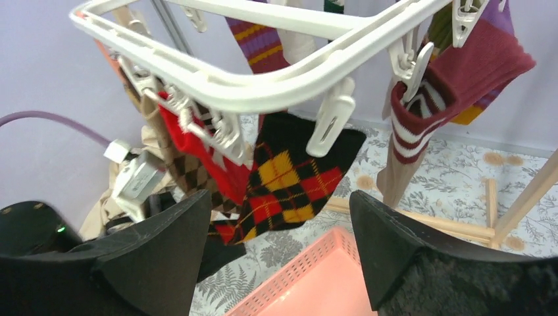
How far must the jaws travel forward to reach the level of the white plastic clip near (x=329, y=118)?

About 4.7 centimeters.

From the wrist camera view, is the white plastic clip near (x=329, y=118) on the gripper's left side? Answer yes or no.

No.

